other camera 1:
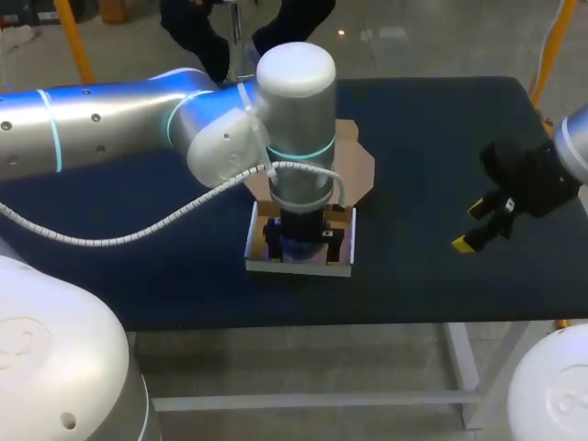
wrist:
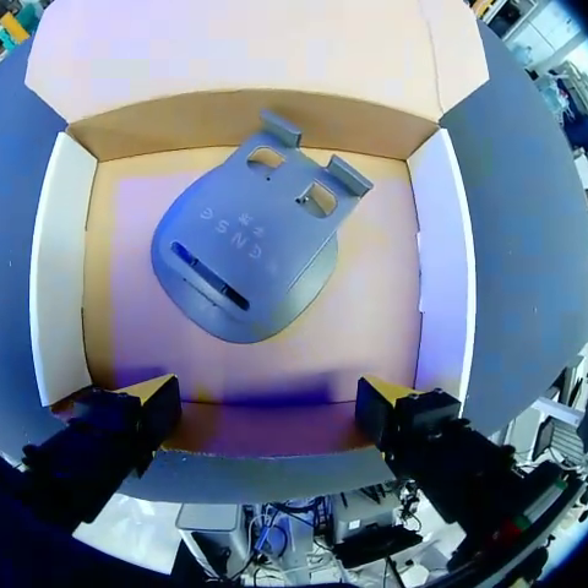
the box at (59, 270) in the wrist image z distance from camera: 0.100 meters
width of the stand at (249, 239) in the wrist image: 0.069 meters
